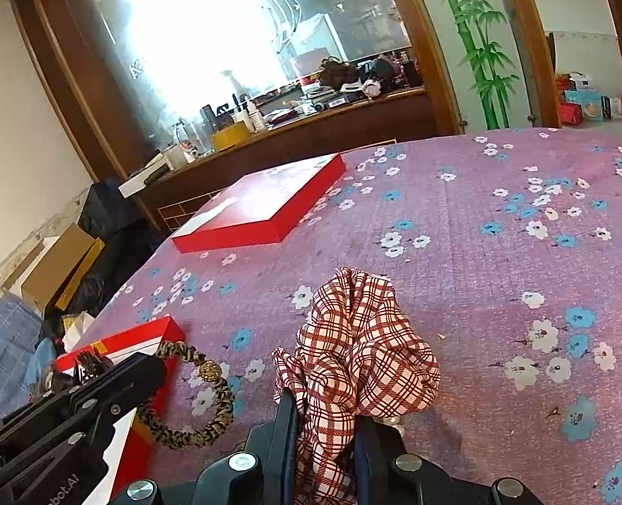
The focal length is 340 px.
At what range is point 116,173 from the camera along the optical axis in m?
1.38

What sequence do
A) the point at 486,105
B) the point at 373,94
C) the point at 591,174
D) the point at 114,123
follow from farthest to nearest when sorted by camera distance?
the point at 114,123
the point at 486,105
the point at 373,94
the point at 591,174

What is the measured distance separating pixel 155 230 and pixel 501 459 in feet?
4.90

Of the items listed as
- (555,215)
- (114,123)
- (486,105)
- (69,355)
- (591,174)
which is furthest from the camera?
(114,123)

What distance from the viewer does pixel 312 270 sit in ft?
1.15

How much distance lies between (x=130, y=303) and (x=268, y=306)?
30.0 cm

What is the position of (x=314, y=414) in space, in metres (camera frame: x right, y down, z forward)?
(0.001, 0.047, 0.089)

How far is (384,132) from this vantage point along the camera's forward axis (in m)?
0.74

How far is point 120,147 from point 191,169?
543mm

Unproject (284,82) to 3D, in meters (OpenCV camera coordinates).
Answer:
(-0.085, -0.536, 0.948)

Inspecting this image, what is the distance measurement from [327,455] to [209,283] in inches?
14.37

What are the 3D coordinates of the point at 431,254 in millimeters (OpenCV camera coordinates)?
(112, 0, 300)

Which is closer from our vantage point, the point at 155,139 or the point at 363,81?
the point at 363,81

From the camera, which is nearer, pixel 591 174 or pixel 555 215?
pixel 555 215

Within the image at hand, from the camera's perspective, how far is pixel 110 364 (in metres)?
0.30

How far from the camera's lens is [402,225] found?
1.191 feet

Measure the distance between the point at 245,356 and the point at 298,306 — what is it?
6.9 cm

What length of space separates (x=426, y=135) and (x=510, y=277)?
577 millimetres

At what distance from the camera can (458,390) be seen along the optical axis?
0.574 ft

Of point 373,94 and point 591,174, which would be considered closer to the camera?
point 591,174

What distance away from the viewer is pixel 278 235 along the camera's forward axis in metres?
0.44

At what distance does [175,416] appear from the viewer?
0.796 ft

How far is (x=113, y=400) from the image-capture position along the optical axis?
123 mm
